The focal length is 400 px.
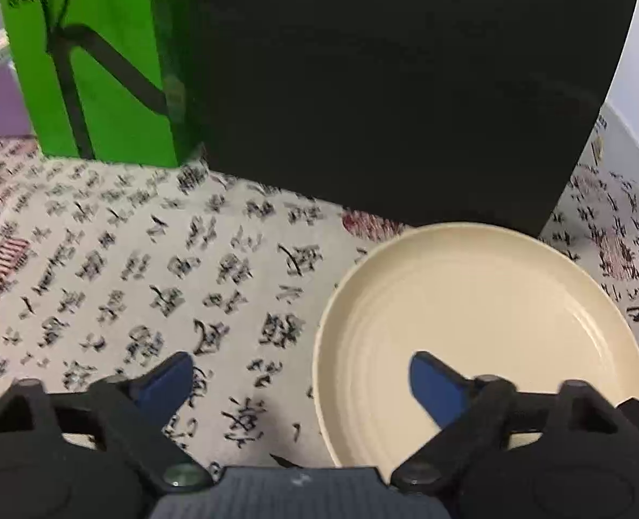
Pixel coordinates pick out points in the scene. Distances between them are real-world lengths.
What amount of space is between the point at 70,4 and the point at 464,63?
0.28m

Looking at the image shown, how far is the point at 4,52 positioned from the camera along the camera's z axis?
0.930 feet

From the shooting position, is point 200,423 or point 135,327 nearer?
point 200,423

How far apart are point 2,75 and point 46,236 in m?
0.22

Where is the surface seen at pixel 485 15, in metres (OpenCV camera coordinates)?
(0.087, -0.125, 0.167)

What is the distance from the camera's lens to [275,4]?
20.2 centimetres

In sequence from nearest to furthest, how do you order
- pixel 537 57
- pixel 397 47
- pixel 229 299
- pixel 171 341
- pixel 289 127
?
pixel 537 57 < pixel 397 47 < pixel 171 341 < pixel 229 299 < pixel 289 127

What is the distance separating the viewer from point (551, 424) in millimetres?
70

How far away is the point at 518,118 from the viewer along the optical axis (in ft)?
0.66

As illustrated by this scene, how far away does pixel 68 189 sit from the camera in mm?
303

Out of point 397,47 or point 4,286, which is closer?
point 397,47

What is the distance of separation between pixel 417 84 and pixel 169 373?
0.638 feet

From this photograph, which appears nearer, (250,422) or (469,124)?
(250,422)

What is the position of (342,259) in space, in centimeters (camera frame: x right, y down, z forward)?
(1.5, 0.0, 26.6)

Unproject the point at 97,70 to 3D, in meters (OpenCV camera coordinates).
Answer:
(-0.179, -0.154, 0.264)

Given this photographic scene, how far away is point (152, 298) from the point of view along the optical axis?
0.24 meters

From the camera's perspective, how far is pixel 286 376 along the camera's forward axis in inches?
8.32

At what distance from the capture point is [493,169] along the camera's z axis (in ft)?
0.75

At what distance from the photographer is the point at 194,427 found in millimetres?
189

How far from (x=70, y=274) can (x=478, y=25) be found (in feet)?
0.99

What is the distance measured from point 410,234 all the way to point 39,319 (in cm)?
25.1

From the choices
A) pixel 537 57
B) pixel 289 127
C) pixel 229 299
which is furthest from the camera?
pixel 289 127

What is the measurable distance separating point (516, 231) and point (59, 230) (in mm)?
344
